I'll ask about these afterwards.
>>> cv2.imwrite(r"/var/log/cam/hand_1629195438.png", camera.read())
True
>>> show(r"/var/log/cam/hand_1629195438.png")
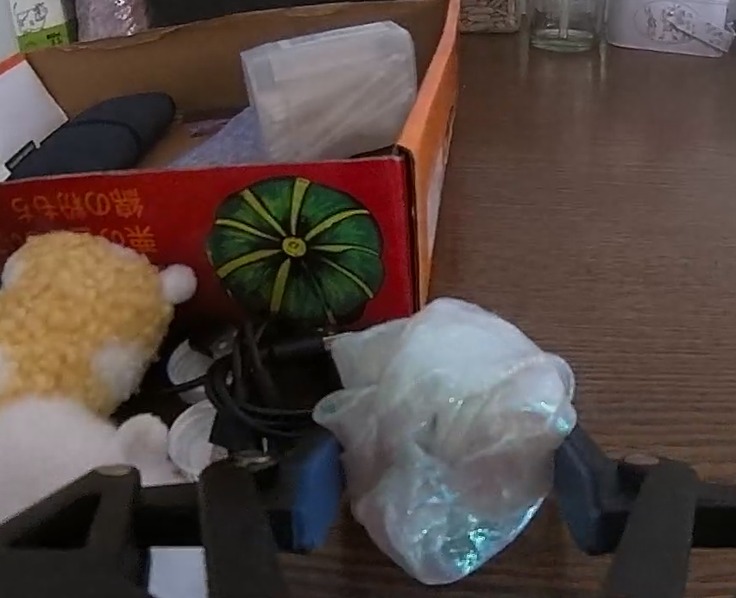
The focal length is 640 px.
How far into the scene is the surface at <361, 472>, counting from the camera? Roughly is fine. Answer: 122 millimetres
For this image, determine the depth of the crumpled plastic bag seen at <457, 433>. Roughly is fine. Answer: 115 millimetres
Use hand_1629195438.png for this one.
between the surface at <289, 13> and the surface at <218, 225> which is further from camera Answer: the surface at <289, 13>
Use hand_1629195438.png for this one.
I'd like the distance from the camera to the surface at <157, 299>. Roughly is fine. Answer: 192 millimetres
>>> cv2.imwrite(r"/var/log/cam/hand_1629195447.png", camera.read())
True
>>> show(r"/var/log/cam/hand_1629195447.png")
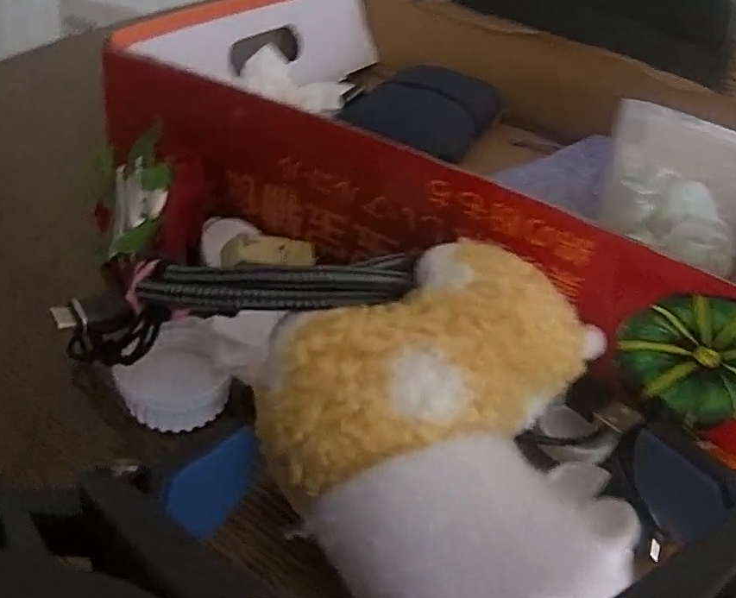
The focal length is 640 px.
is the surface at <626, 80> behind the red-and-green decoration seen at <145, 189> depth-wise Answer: yes
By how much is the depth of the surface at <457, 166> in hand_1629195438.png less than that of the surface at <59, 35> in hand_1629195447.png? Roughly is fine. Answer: 919 millimetres
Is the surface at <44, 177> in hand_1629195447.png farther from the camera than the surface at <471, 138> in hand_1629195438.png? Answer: no
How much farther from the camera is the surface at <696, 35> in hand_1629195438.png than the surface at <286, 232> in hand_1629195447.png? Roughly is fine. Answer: 192 millimetres
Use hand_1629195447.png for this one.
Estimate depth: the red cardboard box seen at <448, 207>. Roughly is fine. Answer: 216 millimetres
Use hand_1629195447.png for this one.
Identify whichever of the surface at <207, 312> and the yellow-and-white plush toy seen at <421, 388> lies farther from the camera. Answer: the surface at <207, 312>
